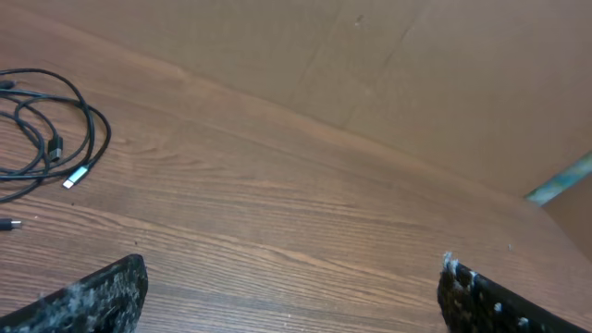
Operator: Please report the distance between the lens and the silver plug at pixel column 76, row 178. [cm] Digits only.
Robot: 32.8
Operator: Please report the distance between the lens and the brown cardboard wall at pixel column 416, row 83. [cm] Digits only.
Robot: 65.5
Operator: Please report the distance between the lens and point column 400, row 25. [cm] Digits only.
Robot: 57.1
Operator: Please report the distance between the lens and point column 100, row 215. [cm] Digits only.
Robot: 31.7
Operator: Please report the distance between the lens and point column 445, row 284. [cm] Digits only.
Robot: 9.2
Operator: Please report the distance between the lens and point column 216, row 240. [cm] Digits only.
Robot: 35.8
